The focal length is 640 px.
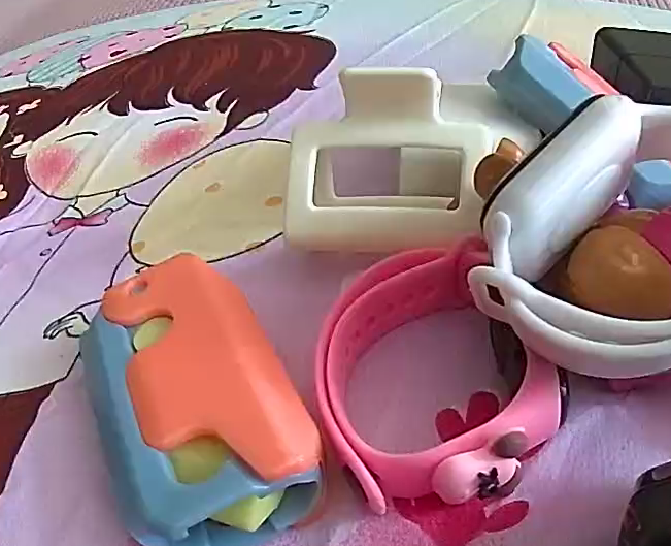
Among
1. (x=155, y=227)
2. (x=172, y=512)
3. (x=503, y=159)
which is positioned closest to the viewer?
(x=172, y=512)

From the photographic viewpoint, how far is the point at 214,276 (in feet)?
0.478

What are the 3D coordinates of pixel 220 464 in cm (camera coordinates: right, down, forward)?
(-2.1, 3.3, 10.8)

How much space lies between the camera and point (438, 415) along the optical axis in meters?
0.129

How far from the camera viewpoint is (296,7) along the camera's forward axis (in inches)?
14.01

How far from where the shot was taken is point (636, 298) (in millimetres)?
110

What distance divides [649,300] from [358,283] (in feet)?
0.208

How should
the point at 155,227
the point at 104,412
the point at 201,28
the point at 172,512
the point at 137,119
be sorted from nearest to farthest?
1. the point at 172,512
2. the point at 104,412
3. the point at 155,227
4. the point at 137,119
5. the point at 201,28

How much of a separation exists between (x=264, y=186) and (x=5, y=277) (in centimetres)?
9.2

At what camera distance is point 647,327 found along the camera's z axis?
95 mm

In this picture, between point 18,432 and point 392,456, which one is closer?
point 392,456

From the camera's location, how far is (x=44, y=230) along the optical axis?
0.215 meters

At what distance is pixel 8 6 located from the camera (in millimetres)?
737

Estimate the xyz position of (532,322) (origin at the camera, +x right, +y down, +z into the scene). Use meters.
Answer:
(0.032, 0.008, 0.101)

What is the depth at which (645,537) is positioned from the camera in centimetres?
7.6

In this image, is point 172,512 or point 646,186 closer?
point 172,512

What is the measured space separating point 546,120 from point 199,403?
0.397ft

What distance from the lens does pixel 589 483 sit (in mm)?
112

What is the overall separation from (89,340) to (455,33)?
230 millimetres

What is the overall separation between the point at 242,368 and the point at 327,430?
2.1 cm

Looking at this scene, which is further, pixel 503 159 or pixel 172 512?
pixel 503 159

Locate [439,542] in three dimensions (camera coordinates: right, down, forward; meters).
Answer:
(0.019, 0.049, 0.107)

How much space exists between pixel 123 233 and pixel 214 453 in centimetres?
11.5
